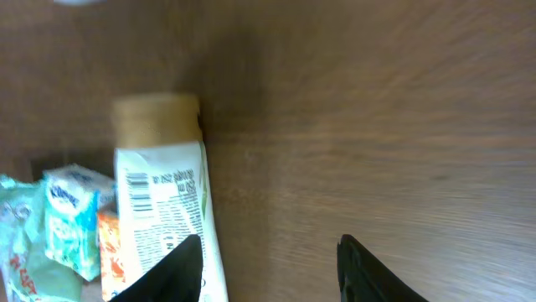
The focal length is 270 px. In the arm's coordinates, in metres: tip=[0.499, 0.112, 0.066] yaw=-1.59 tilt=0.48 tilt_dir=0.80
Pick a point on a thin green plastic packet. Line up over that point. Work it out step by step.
Thin green plastic packet: at (39, 280)
Where the gripper would land: (308, 196)
Error right in the picture ~ -0.207 m
Error up in the picture ~ -0.083 m
Picture right, in the arm's axes = (cos(yaw), sin(yaw)) = (cos(-1.59), sin(-1.59)) = (-0.019, -1.000)
Picture up, in the arm's axes = (-sin(yaw), cos(yaw)) = (1.000, -0.019)
Move = error right * picture right + error up * picture up = -0.207 * (-0.019, -1.000) + (-0.083) * (1.000, -0.019) = (-0.079, 0.209) m
Target = tip + move = (0.499, 0.112) + (-0.079, 0.209) = (0.420, 0.321) m
Distance to move = sqrt((-0.079)**2 + 0.209**2) = 0.223 m
Lined up before the move (within 0.02 m)? 0.223 >= 0.02, so no
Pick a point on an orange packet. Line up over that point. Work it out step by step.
Orange packet: at (112, 272)
Where the gripper would land: (308, 196)
Error right in the picture ~ -0.133 m
Error up in the picture ~ -0.063 m
Picture right, in the arm's axes = (cos(yaw), sin(yaw)) = (cos(-1.59), sin(-1.59)) = (-0.019, -1.000)
Picture up, in the arm's axes = (-sin(yaw), cos(yaw)) = (1.000, -0.019)
Move = error right * picture right + error up * picture up = -0.133 * (-0.019, -1.000) + (-0.063) * (1.000, -0.019) = (-0.060, 0.134) m
Target = tip + move = (0.499, 0.112) + (-0.060, 0.134) = (0.439, 0.246) m
Distance to move = sqrt((-0.060)**2 + 0.134**2) = 0.147 m
Lined up before the move (within 0.02 m)? 0.147 >= 0.02, so no
